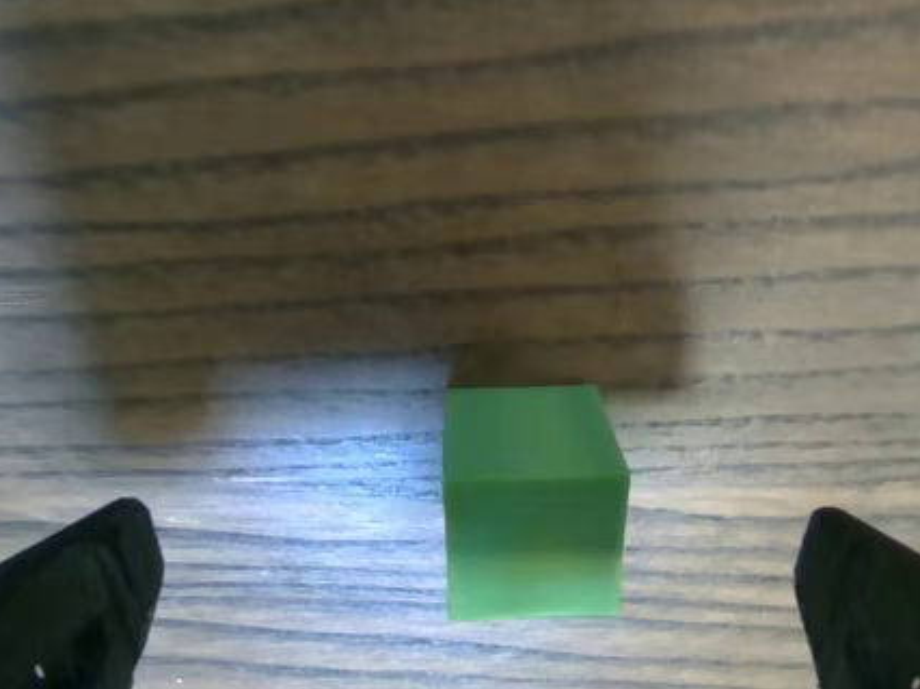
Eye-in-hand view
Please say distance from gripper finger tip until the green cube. Distance is 0.013 m.
